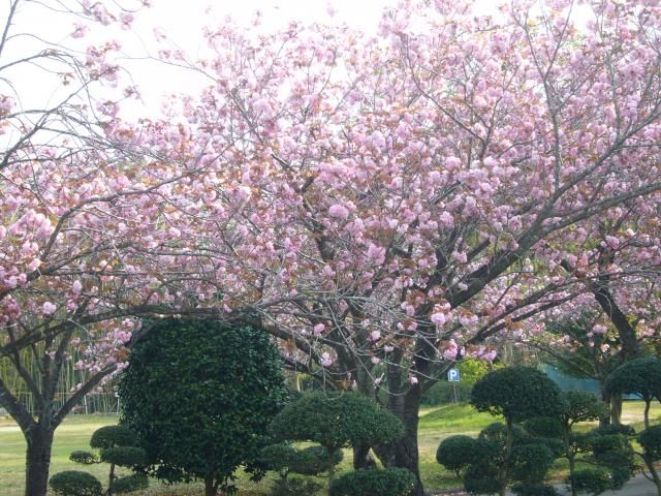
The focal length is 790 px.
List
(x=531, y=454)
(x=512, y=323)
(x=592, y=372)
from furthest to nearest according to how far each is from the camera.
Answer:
(x=592, y=372), (x=531, y=454), (x=512, y=323)

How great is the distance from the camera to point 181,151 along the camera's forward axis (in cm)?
727

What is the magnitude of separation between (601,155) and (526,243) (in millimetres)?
1067

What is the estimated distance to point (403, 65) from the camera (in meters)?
8.30

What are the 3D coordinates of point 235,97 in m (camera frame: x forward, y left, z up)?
(7.79, 0.93, 1.48)

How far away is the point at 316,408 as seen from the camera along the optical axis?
7164 millimetres

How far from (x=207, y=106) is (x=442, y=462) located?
466 centimetres

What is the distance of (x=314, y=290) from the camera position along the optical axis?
21.3 ft

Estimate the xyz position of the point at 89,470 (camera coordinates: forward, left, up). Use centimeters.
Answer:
(1334, 408, -377)

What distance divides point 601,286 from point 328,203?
306cm

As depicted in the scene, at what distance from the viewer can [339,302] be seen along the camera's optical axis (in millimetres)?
7746

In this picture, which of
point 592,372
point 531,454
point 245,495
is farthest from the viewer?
point 592,372

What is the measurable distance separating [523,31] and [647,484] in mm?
6336

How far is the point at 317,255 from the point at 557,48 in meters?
3.31

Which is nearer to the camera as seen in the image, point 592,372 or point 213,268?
point 213,268

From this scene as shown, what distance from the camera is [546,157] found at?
7.54 m

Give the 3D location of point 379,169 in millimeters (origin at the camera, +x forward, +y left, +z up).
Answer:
(7164, -446, 709)

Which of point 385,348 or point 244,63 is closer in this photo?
point 385,348

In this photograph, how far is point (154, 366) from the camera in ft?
28.7

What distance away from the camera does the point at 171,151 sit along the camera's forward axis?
301 inches

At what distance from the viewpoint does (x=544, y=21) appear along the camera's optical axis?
756 cm

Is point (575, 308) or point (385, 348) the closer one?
point (385, 348)

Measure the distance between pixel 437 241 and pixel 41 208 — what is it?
4.21 m
